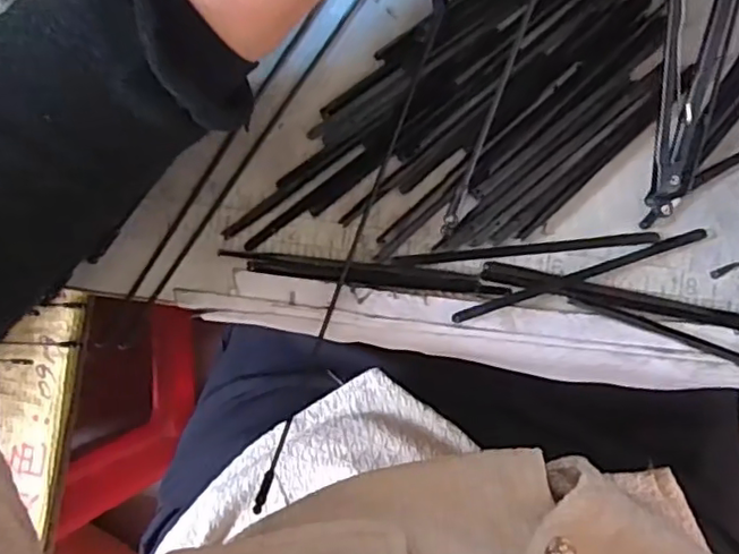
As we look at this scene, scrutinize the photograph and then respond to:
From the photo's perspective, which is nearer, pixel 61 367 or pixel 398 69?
pixel 398 69

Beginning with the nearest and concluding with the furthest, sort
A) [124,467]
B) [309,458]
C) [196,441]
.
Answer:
[309,458] < [196,441] < [124,467]

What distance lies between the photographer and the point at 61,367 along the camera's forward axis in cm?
48.6

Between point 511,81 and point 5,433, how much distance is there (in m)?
0.428

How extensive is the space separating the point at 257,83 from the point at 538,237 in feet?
0.399

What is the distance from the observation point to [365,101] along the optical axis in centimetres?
26.0

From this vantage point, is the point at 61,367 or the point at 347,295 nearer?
the point at 347,295

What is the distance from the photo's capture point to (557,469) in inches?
10.35

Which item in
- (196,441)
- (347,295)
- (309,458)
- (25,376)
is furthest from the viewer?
(25,376)

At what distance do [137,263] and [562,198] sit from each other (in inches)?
6.49

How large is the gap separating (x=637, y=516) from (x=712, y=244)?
0.104 metres

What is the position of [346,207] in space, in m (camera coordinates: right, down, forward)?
(-0.009, -0.027, 0.260)

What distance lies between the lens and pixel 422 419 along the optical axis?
1.187ft

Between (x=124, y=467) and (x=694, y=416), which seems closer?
(x=694, y=416)

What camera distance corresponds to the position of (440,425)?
359 mm

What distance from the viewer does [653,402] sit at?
43.0 centimetres

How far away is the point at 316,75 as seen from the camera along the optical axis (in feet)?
0.853

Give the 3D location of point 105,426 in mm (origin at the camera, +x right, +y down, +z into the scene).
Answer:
(-294, 166, 754)

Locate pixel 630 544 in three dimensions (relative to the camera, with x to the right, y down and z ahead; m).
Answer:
(0.090, 0.093, 0.241)

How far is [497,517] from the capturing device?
246 millimetres

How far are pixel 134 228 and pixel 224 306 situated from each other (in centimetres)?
4.6

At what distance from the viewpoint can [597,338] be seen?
0.847 feet

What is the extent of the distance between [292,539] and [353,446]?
11.8 cm
